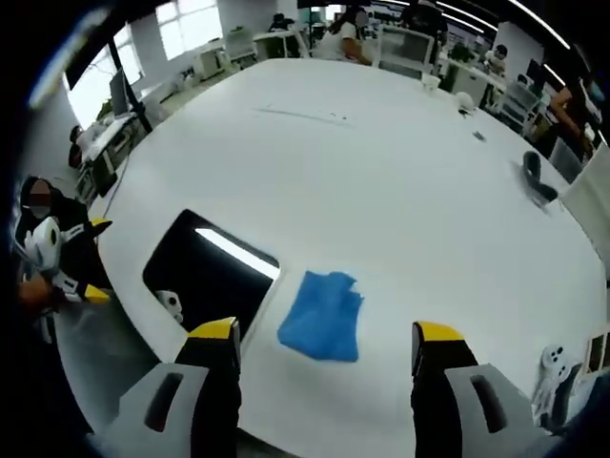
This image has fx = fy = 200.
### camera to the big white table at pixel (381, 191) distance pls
roughly 320 mm

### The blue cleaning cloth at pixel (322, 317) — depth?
roughly 216 mm

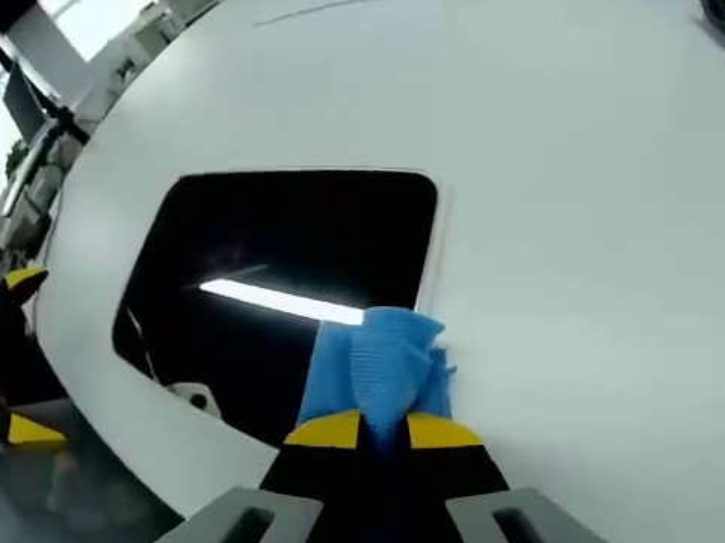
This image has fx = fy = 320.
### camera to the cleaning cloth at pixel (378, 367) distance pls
roughly 107 mm

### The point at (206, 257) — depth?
roughly 195 mm

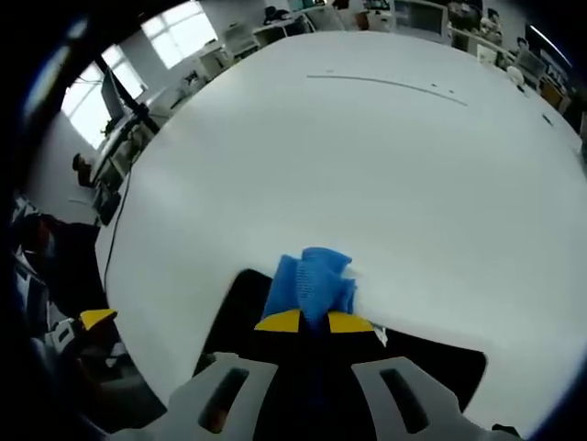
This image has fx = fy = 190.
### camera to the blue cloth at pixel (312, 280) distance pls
roughly 111 mm

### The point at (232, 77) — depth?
roughly 444 mm

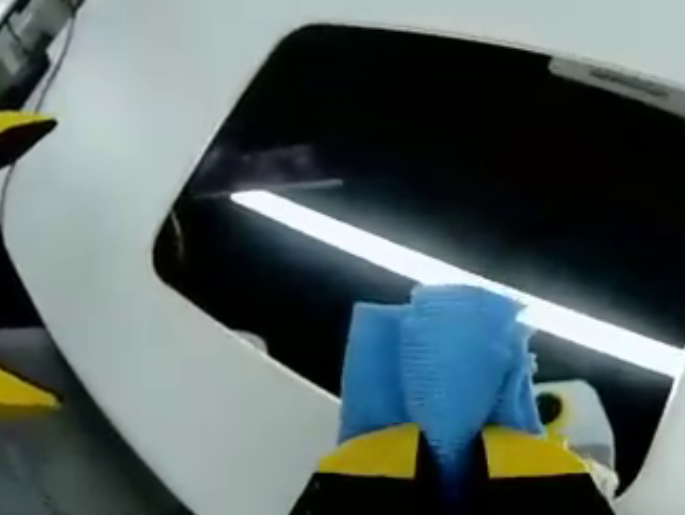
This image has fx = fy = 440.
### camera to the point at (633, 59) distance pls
roughly 150 mm

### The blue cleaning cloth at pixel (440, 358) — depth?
roughly 110 mm

